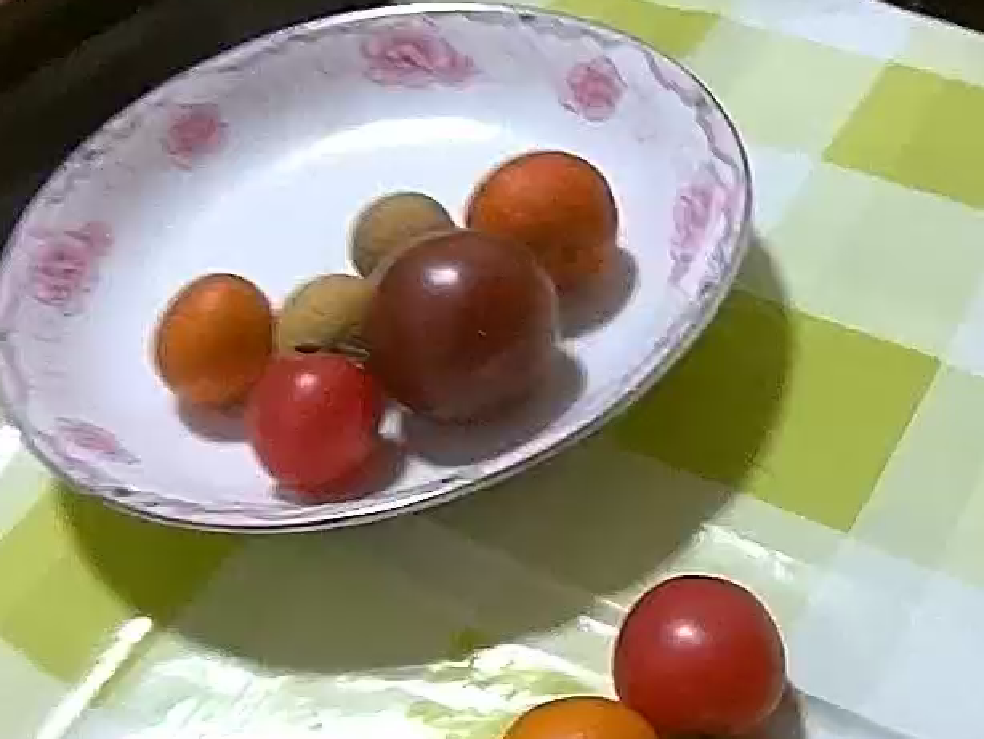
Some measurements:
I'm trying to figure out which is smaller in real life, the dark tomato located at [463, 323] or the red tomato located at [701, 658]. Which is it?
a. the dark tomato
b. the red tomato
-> b.
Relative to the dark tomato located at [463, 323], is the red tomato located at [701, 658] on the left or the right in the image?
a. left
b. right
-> b.
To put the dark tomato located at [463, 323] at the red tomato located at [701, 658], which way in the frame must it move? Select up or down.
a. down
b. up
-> a.
